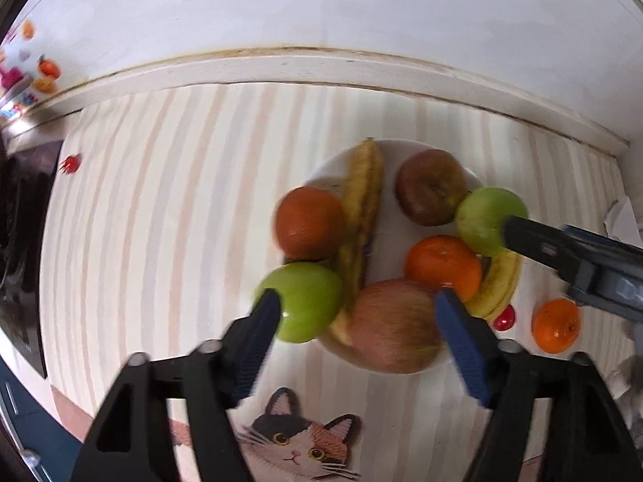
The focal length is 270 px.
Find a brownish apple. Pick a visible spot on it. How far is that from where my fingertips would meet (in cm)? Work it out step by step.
Where the fingertips would meet: at (356, 291), depth ≈ 13.1 cm
Brownish apple: at (431, 189), depth ≈ 21.0 cm
Forward = object depth − fingertip depth = 21.0 − 13.1 = 7.9 cm
Right of the fingertips ≈ 5.8 cm
Down from the fingertips ≈ -5.9 cm
Straight-line distance = √(forward² + right² + down²) = √(7.9² + 5.8² + (-5.9)²) = 11.4 cm
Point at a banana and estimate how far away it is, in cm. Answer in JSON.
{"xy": [497, 287], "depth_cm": 20.4}
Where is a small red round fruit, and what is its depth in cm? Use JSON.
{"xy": [505, 321], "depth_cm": 23.2}
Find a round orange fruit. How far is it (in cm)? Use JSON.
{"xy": [556, 321], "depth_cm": 21.8}
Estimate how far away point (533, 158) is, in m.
0.304
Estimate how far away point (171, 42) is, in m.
0.210
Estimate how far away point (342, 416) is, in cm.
21.5
